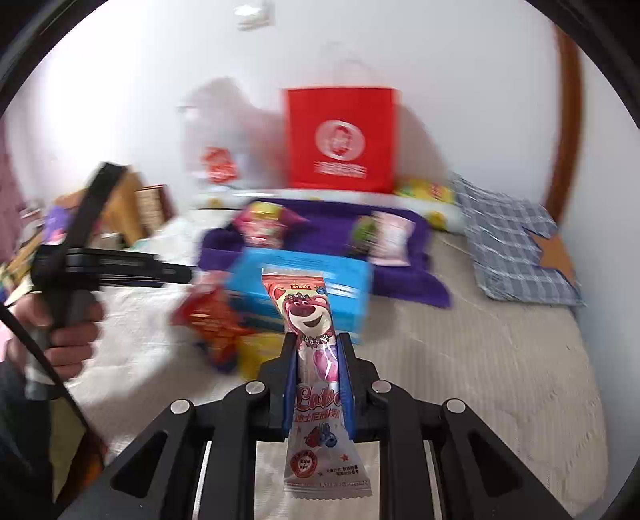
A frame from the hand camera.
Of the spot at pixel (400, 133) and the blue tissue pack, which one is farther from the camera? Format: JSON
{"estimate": "spot at pixel (400, 133)"}
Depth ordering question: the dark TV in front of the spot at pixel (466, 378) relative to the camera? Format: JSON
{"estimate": null}
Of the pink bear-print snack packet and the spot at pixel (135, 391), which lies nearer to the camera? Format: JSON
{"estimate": "pink bear-print snack packet"}
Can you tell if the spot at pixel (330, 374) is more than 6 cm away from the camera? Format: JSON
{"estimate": true}
